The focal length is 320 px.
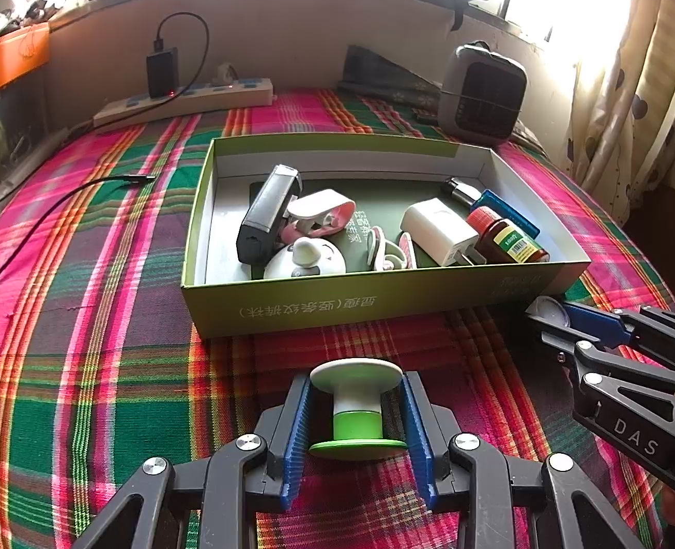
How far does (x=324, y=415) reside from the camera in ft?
0.39

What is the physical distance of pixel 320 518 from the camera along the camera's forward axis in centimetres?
9.0

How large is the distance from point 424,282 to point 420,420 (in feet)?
0.22

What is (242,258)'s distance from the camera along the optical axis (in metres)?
0.17

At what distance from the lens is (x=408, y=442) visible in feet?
0.30

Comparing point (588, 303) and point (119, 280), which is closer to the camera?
point (119, 280)

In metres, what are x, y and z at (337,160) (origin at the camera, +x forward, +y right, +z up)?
(0.240, -0.001, 0.090)

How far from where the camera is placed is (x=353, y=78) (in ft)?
1.50

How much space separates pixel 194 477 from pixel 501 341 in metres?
0.16

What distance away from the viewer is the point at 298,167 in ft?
0.78

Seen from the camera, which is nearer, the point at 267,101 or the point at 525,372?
the point at 525,372

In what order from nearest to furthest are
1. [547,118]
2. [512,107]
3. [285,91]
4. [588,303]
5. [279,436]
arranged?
[279,436] → [588,303] → [512,107] → [285,91] → [547,118]

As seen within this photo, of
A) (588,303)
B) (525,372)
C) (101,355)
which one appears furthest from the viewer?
(588,303)

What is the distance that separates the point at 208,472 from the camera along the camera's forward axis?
0.203 ft

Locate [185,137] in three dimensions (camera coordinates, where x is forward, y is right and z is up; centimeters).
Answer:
(28.9, -16.1, 14.7)

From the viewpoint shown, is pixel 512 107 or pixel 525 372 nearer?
pixel 525 372

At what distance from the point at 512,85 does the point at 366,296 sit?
38.0 centimetres

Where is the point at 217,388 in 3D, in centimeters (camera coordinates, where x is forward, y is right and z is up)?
(12.1, -5.1, -4.7)

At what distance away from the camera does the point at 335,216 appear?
0.612ft

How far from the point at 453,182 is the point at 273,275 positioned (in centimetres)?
17.6

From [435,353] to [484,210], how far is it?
0.340 ft

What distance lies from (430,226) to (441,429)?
0.422 ft

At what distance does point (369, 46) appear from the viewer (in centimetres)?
42.5
